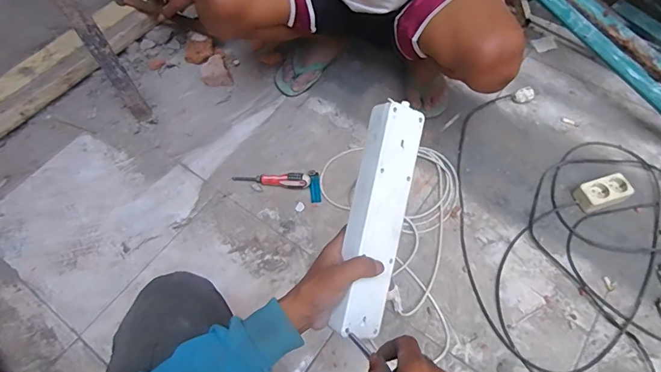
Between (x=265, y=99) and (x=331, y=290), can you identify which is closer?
(x=331, y=290)

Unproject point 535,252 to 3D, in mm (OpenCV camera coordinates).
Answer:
(426, 138, 880)

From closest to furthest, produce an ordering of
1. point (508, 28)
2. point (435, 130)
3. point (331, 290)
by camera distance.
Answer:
point (331, 290) < point (508, 28) < point (435, 130)

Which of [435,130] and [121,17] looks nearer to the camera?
[435,130]

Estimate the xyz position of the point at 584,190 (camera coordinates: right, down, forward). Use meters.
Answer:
(0.554, 0.010, 0.922)

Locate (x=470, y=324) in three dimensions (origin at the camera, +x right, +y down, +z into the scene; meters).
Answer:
(0.271, 0.268, 0.819)

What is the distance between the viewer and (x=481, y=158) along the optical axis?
3.277 feet

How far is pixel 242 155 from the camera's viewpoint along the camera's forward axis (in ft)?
3.339

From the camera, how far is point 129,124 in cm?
106.2

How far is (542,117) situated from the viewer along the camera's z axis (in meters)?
1.043

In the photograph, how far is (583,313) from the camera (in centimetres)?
82.4

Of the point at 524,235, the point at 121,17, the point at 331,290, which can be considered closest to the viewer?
the point at 331,290

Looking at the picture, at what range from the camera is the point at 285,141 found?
103.1 centimetres

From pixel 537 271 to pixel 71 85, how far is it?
3.943ft

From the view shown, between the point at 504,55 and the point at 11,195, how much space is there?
1.102m

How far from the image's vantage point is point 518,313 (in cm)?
82.7

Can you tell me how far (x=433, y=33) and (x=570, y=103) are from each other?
1.665ft

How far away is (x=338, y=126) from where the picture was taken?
1.045 metres

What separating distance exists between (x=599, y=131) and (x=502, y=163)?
26.0cm

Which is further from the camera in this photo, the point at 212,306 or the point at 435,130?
the point at 435,130

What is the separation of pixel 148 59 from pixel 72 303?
669 millimetres

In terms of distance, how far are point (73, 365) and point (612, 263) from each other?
1.086 metres

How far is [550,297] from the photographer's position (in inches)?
33.01
